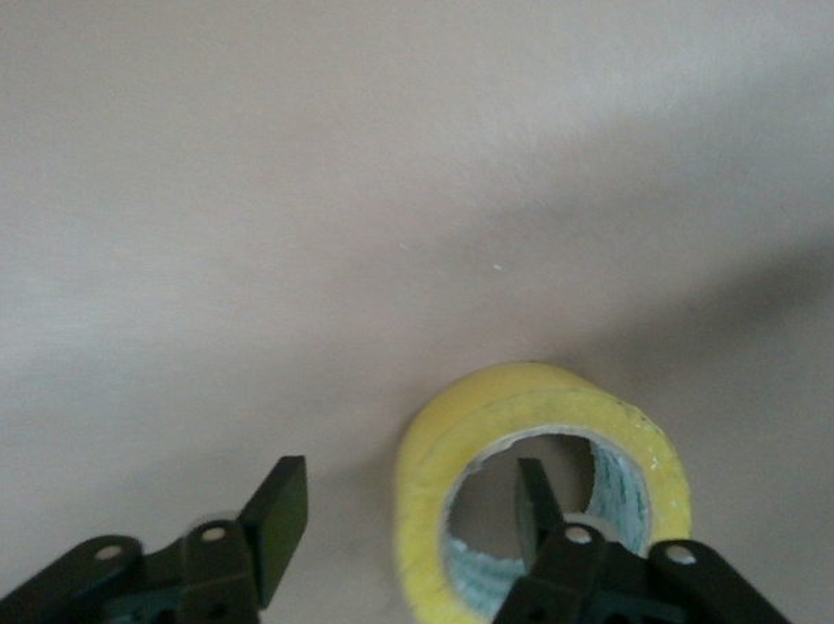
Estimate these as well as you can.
What is the current distance between the fingertips and the translucent yellow tape roll? Round it. Spell it out. Two inches
